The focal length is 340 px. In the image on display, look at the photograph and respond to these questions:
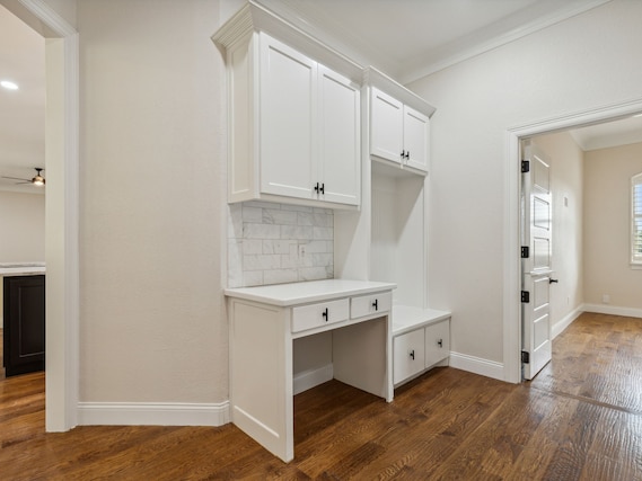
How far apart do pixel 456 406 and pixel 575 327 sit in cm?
357

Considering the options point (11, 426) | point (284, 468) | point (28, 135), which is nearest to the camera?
point (284, 468)

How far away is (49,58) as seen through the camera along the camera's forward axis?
6.60 ft

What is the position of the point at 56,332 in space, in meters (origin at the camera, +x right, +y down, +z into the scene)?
(-1.64, 0.57, 2.02)

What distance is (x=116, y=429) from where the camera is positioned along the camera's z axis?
2.04 meters

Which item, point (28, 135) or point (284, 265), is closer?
point (284, 265)

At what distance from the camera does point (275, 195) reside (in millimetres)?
2087

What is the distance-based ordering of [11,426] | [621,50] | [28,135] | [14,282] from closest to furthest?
[11,426] → [621,50] → [14,282] → [28,135]

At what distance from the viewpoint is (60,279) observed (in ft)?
6.59

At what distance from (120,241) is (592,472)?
2.94 m

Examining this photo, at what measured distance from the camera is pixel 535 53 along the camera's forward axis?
2.81m

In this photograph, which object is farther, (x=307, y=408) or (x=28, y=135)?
(x=28, y=135)

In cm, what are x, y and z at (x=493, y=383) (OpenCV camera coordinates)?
(144, 120, 289)

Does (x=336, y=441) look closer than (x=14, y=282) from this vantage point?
Yes

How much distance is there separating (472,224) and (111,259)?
2.93 m

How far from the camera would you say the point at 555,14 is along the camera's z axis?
2.68 m

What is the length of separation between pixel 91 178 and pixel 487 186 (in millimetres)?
3097

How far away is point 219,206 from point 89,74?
1.17 metres

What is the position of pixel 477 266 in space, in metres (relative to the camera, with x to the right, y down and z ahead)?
(1.41, 0.23, 3.11)

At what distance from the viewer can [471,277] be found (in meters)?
3.15

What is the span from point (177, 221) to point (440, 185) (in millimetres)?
2458

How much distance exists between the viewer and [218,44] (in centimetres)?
218

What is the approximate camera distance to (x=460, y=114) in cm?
324
